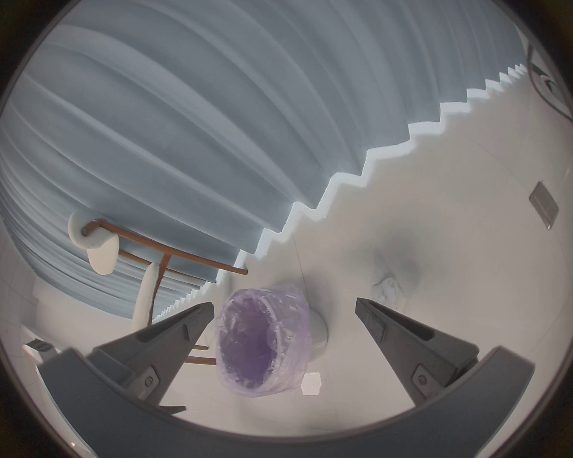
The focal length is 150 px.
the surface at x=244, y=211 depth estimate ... 22.1 inches
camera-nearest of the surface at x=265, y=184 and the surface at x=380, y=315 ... The surface at x=380, y=315
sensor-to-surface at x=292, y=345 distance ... 9.8 inches
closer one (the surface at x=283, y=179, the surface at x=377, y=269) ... The surface at x=377, y=269
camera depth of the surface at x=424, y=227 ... 13.0 inches
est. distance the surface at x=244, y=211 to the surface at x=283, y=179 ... 7.5 inches
